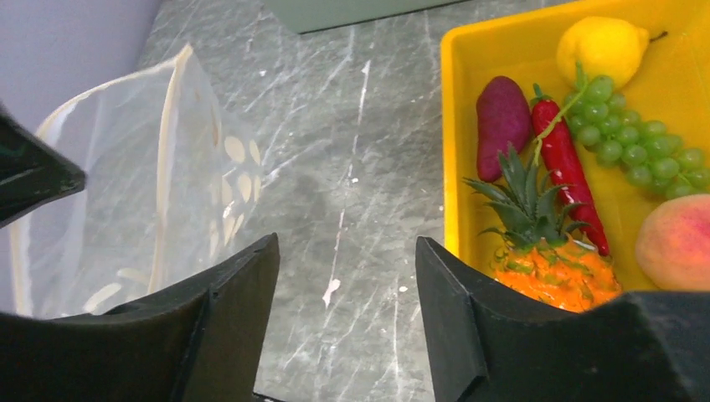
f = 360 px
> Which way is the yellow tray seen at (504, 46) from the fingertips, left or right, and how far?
159 millimeters to the right
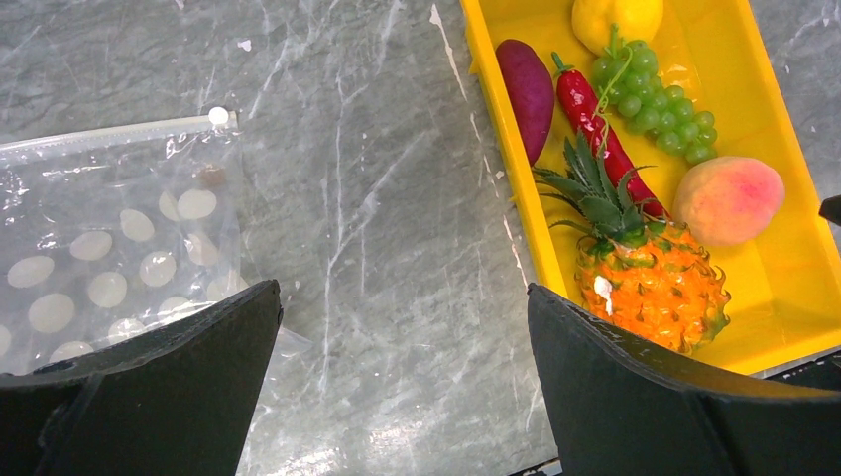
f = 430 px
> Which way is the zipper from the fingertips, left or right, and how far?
300 millimeters to the left
